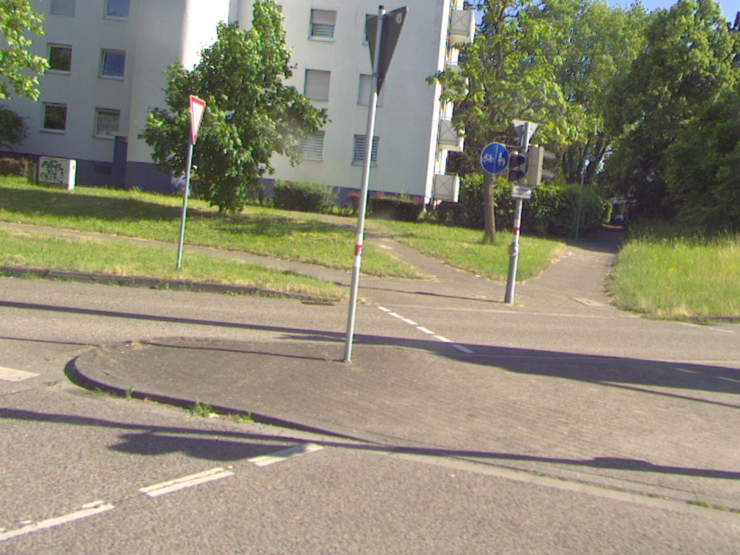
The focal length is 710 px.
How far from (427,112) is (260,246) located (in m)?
17.0

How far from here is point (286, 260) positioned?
17.7 metres

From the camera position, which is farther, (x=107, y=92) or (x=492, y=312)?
(x=107, y=92)

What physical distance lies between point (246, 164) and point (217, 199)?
4.35 ft

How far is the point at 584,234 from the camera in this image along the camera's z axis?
3456 cm

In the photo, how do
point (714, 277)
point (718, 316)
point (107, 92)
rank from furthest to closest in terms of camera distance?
point (107, 92) → point (714, 277) → point (718, 316)

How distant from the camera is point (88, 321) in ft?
26.6

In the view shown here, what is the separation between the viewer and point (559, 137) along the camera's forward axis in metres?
20.4

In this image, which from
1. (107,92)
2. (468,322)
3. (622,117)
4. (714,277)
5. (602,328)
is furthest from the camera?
(622,117)

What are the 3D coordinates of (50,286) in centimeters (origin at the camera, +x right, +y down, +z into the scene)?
(-442, 10, 1068)

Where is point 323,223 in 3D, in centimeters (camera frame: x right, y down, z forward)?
(-144, -169, 2346)

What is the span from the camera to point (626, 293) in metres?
16.5

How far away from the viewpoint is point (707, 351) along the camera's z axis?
32.7ft

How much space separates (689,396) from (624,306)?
864cm

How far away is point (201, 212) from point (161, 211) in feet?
3.88

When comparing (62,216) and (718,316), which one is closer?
(718,316)

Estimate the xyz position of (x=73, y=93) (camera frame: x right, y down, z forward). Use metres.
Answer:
(-14.16, -8.59, 36.20)

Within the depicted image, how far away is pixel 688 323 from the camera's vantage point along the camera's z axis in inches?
554

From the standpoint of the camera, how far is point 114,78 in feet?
118

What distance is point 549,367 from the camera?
7.73 metres

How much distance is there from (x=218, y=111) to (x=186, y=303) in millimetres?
13273

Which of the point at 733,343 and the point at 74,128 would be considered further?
the point at 74,128

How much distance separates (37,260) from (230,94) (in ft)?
39.1
